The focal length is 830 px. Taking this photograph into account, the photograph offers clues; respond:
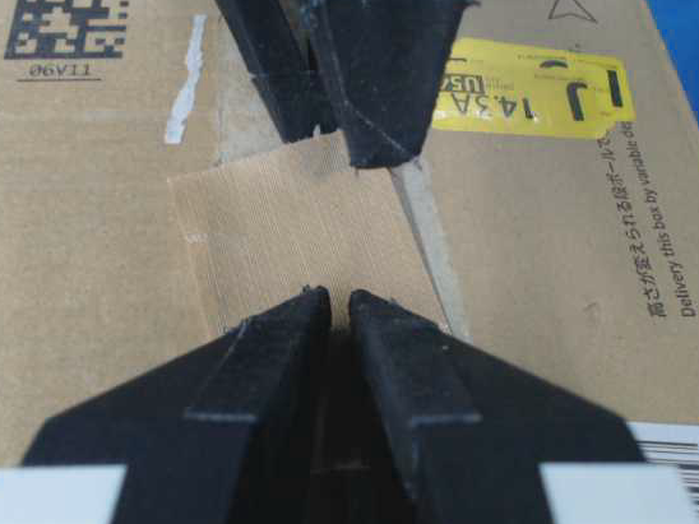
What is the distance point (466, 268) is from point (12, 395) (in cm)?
9.8

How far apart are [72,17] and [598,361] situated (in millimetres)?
159

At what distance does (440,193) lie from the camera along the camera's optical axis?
0.20 metres

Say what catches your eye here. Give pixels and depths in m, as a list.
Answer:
- yellow sticker (531, 89): 0.220 m

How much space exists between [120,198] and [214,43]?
0.05m

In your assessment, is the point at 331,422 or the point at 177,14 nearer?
the point at 331,422

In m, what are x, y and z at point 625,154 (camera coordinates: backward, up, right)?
(-0.212, 0.027, 0.070)

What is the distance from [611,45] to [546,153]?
0.164 feet

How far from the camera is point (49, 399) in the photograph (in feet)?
0.52

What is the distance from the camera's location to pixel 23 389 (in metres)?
0.16

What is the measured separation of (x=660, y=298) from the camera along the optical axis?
0.19 m

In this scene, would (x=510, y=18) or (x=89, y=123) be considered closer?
(x=89, y=123)

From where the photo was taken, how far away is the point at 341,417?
6.64 inches

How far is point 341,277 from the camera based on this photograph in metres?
0.18

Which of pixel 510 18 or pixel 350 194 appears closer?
pixel 350 194

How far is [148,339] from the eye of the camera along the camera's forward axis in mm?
168

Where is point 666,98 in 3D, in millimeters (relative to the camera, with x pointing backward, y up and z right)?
(-226, 44, 86)

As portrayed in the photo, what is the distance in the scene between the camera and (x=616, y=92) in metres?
0.22
